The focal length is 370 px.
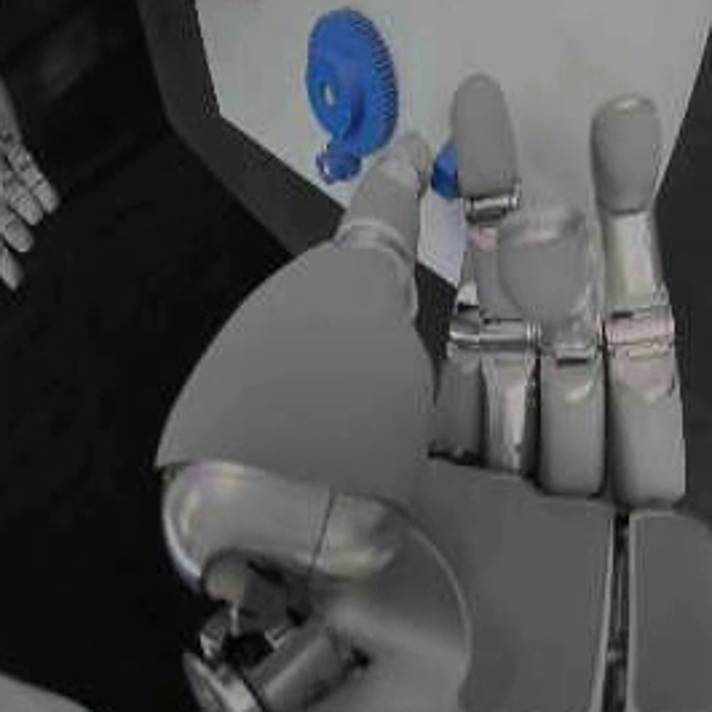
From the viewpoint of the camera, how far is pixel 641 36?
0.211 ft

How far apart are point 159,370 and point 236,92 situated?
496 millimetres

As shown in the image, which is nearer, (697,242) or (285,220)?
(697,242)

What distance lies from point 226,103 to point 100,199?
39.71 inches

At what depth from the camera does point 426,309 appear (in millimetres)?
248

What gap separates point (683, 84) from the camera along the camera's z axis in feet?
0.21

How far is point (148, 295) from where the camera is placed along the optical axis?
754 mm

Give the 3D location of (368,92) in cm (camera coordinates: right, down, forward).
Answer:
(0.3, -9.5, 14.7)

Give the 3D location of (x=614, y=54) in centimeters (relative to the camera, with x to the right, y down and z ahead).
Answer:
(7.7, -7.0, 7.4)

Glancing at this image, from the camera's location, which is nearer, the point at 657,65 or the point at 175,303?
the point at 657,65

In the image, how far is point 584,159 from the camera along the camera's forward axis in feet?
0.34

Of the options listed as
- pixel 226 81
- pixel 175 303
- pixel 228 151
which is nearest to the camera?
pixel 226 81

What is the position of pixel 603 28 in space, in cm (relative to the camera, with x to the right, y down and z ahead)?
(7.2, -7.6, 7.1)

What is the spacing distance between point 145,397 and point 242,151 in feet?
1.44

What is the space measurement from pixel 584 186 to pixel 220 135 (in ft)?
1.35

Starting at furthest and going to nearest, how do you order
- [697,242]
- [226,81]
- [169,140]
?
[169,140]
[226,81]
[697,242]

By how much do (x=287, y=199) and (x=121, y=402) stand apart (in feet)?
1.68

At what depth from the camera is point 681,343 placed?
11.5cm

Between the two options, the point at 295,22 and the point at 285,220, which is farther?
the point at 285,220

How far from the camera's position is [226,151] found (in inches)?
16.03

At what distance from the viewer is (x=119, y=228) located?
91.0cm

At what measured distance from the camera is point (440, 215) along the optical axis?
0.17 metres

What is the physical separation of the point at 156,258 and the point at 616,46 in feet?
3.10
